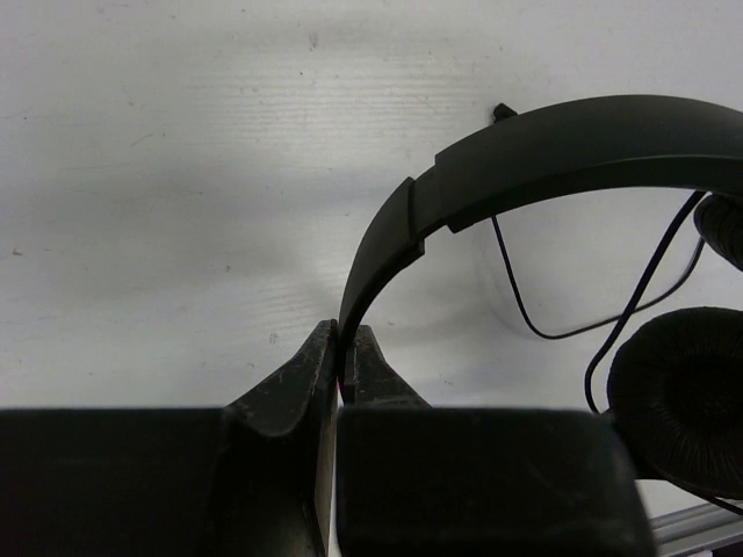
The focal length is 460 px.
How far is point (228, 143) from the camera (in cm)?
21.9
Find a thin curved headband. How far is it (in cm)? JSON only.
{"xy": [630, 139], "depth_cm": 8.0}
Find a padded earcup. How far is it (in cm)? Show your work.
Location: (677, 374)
Endpoints: (675, 311), (675, 483)
Size in pixels = 483 - 311 = 172 px
True size ≈ 6.4 cm
Depth = focal length * true size / size in pixels = 460 * 6.4 / 172 = 17.1 cm
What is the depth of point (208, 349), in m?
0.243
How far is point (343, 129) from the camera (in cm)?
22.9
